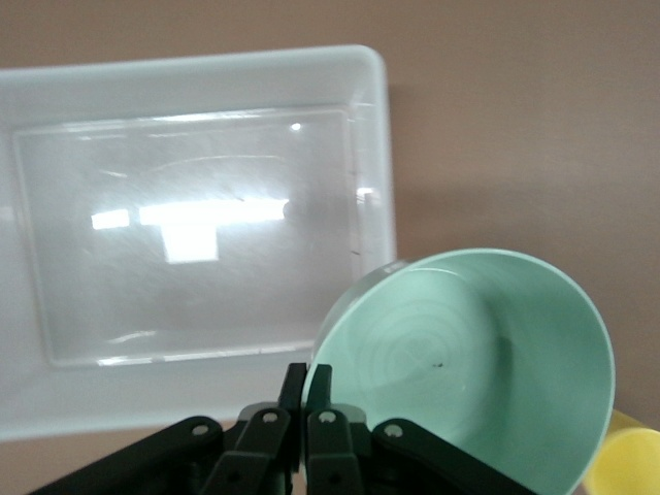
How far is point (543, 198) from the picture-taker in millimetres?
361

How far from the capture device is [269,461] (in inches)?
3.66

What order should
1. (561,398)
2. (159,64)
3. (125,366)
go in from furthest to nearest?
(125,366) > (159,64) > (561,398)

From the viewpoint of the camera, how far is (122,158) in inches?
13.45

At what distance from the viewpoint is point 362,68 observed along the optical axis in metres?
0.265

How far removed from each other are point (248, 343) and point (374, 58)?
0.258 meters

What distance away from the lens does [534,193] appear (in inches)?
14.17

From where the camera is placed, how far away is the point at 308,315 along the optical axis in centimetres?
36.4

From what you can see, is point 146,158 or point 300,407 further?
point 146,158

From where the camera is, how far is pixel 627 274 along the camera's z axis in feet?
1.221

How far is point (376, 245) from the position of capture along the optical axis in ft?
1.029

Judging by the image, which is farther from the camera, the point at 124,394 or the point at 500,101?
the point at 500,101

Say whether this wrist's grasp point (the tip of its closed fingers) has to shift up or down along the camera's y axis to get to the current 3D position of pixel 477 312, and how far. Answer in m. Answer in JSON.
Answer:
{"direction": "up", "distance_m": 0.034}

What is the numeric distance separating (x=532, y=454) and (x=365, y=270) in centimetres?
21.6

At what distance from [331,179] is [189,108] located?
131 millimetres

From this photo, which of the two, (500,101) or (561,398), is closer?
(561,398)

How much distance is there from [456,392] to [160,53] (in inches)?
13.49

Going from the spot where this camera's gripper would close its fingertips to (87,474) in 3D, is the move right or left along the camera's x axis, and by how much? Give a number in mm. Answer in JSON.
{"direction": "left", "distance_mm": 47}

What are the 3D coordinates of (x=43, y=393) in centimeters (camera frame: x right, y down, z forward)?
(-23.8, 11.6, 32.6)

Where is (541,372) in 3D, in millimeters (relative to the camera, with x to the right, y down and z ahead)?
(90, 52, 171)

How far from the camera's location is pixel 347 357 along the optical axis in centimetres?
18.1

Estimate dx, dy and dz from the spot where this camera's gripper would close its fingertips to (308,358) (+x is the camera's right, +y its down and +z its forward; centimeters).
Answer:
(-1.2, 3.5, 20.1)

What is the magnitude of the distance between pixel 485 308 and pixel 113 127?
328 mm

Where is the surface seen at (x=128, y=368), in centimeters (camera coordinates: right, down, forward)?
(-18.5, 10.5, 35.8)

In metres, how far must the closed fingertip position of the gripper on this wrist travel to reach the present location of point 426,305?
0.067

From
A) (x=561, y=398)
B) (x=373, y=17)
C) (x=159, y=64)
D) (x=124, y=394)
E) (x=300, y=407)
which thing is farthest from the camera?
(x=373, y=17)

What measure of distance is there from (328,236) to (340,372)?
0.619 feet
